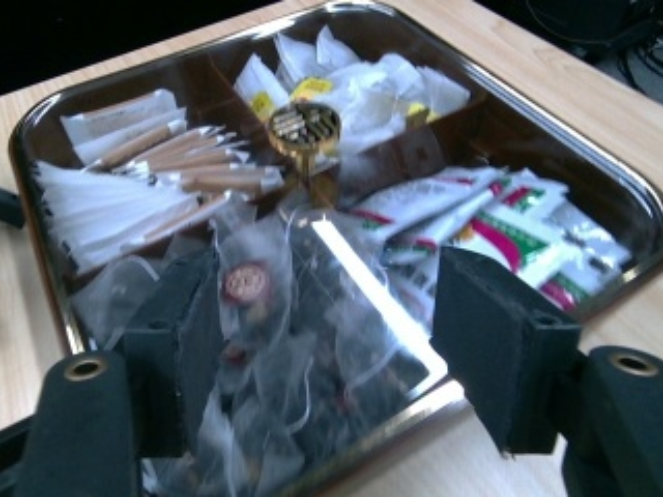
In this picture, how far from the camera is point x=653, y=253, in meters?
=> 0.195 meters.
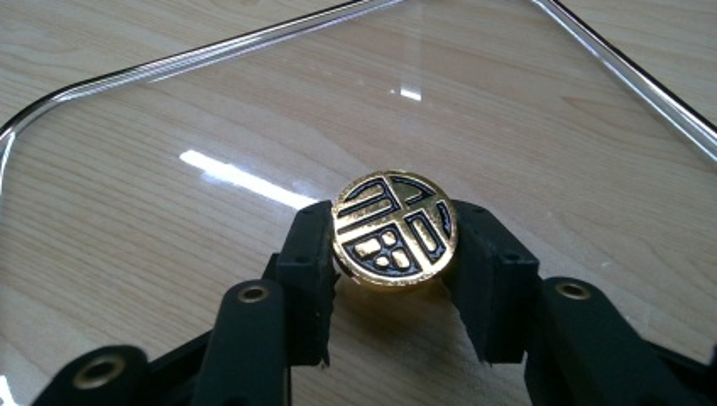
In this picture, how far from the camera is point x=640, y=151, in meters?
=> 0.138 meters.
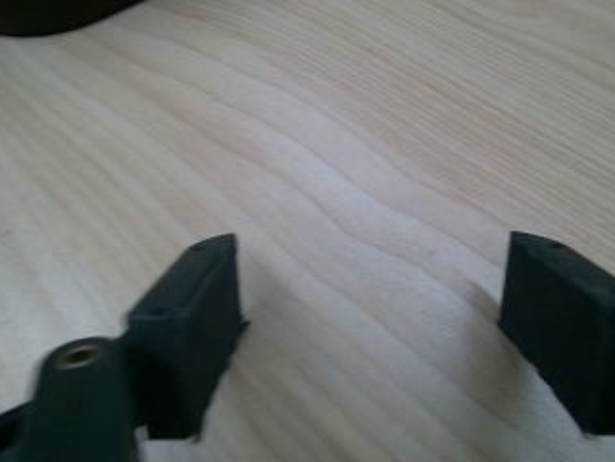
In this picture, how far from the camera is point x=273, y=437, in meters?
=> 0.092 meters.
